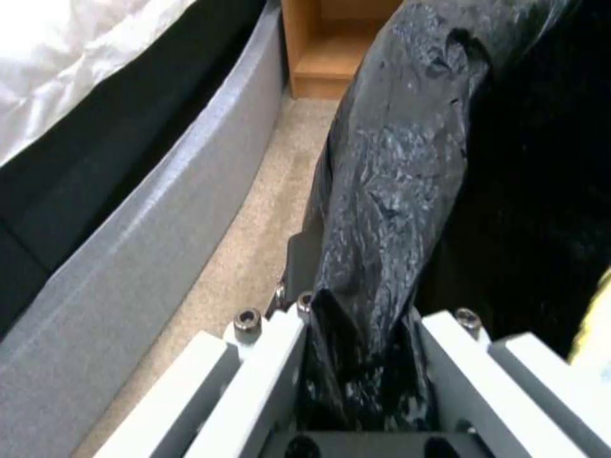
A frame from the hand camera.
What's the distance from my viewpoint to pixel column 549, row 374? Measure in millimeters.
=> 67mm
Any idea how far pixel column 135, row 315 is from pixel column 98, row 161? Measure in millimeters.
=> 189mm
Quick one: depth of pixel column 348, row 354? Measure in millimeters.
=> 92mm
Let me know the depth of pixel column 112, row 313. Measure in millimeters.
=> 459mm
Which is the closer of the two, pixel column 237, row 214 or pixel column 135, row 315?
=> pixel column 135, row 315
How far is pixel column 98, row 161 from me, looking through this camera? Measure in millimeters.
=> 433mm
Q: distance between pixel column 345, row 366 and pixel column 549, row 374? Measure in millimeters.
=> 49mm
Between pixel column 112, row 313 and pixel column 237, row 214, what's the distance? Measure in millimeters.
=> 306mm
